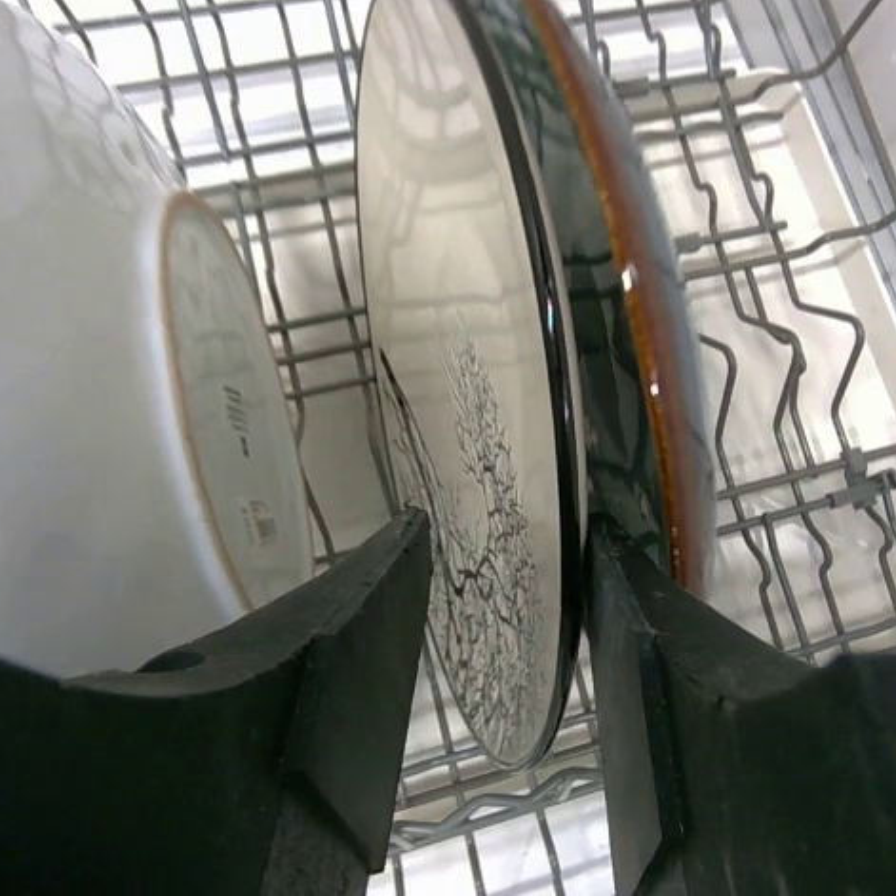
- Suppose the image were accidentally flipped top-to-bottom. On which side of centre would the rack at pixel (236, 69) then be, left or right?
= left
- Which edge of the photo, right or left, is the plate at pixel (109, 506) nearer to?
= left
